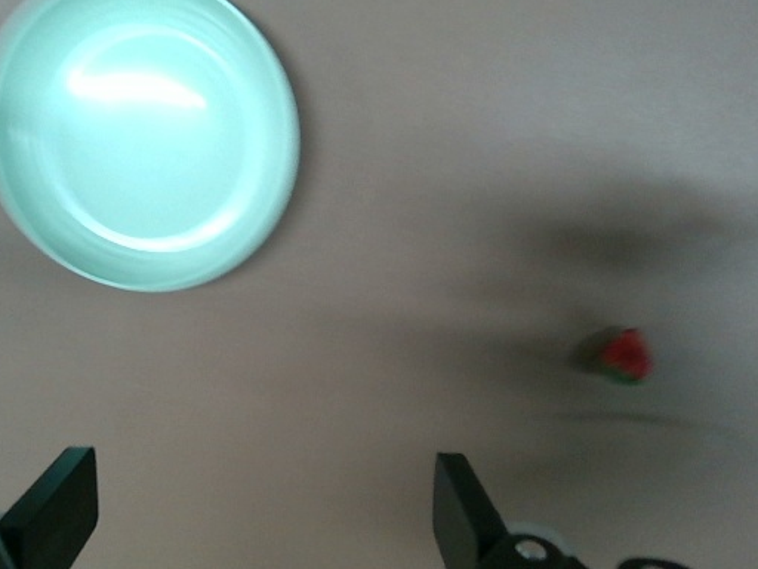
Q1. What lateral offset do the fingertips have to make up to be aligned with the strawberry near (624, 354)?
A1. Right by 23.0 cm.

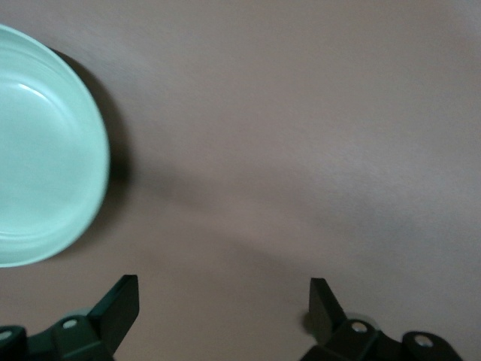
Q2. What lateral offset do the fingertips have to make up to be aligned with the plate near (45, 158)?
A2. Left by 16.4 cm.

